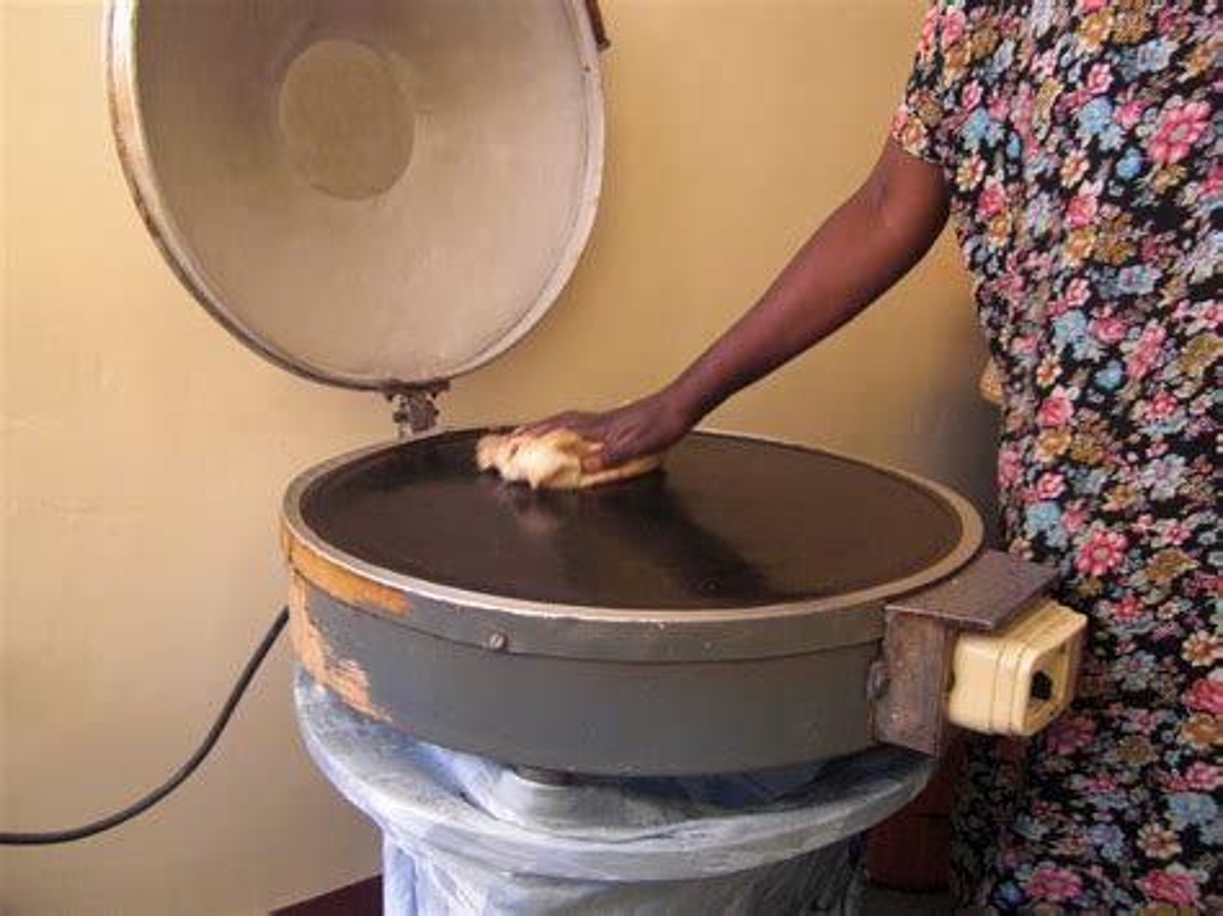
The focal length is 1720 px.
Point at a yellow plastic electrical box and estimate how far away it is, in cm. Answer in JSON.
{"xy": [1017, 672], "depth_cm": 140.3}
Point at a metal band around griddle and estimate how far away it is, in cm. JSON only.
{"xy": [605, 620], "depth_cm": 139.2}
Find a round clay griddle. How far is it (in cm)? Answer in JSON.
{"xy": [615, 602], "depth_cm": 144.5}
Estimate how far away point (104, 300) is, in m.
2.028
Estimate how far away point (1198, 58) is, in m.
1.516
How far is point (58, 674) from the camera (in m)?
2.107
